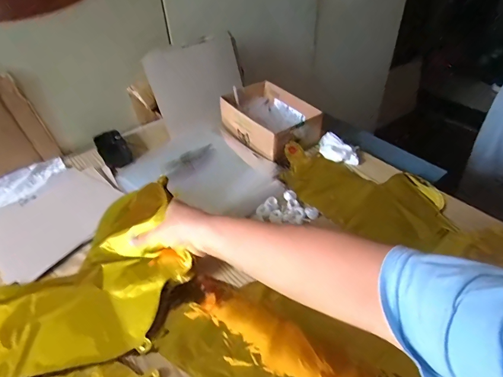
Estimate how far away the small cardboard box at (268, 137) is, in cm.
68.3
